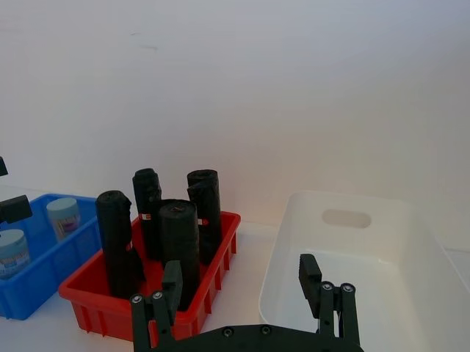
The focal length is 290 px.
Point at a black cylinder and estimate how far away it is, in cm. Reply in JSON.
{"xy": [203, 181], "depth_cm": 42.8}
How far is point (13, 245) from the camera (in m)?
0.414
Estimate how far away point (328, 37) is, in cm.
45.4
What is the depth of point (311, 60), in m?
0.474
